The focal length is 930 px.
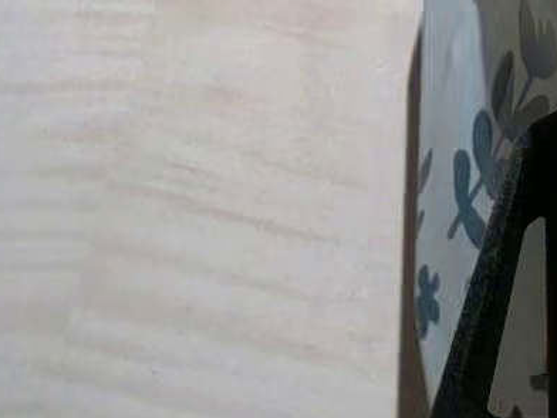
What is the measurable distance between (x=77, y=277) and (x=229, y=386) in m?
0.05

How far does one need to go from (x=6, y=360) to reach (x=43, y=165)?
0.06 meters

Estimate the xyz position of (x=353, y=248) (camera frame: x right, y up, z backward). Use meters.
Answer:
(0.021, -0.011, -0.260)

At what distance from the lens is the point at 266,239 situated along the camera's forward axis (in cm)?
26.2

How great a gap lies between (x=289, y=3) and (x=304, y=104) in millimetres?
39

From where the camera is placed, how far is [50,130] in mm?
281

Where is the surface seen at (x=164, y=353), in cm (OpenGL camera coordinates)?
(-2.7, -3.6, -24.9)

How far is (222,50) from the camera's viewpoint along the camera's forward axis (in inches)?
11.53

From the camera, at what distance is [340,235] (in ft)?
0.86

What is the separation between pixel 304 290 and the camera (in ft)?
0.84

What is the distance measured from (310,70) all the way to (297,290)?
0.07m

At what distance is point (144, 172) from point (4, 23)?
67 millimetres

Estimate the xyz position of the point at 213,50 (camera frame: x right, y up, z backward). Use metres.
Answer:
(-0.018, 0.048, -0.293)

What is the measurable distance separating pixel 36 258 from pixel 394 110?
10.6 centimetres

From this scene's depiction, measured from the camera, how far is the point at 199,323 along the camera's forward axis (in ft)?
0.83

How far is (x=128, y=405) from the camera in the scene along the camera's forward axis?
243mm

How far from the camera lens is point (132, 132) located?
280mm

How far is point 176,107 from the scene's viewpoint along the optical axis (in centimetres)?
28.4
